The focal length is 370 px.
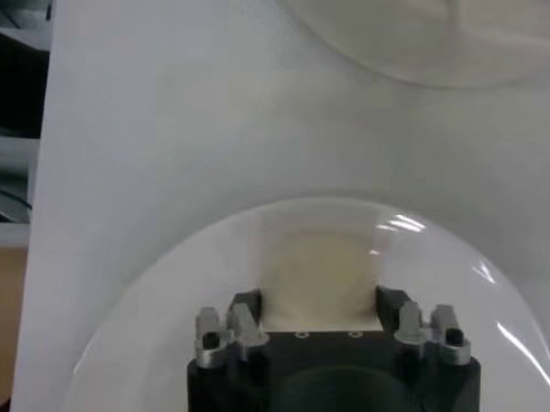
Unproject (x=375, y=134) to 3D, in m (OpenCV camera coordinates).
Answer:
(0.071, -0.050, 0.255)

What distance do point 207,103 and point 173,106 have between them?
2.3 centimetres

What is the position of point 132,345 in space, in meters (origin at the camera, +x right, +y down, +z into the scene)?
(-0.085, 0.084, 0.228)

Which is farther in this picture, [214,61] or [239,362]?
[214,61]

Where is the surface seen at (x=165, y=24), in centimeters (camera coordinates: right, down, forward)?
(-7.5, -12.6, 26.3)

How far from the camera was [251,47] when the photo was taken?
10.28 inches

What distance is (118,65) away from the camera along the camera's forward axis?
0.260 metres

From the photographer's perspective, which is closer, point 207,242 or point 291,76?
point 207,242

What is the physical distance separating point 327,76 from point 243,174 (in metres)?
0.090

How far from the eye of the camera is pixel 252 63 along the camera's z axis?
260 mm

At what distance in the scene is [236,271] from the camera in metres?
0.235

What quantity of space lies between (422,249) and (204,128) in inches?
6.53

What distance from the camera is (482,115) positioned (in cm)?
25.7

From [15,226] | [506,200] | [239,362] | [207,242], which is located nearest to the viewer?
[239,362]

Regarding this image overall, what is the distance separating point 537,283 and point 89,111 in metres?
0.330

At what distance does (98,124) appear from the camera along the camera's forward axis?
25.6cm

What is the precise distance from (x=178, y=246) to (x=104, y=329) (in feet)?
0.209

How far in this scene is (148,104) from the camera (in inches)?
10.14

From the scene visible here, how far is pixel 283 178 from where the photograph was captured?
0.252 metres

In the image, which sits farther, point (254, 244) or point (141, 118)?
point (141, 118)

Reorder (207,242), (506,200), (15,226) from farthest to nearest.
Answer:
(15,226), (506,200), (207,242)

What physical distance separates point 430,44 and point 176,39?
0.180 meters

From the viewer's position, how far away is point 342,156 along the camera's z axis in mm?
254
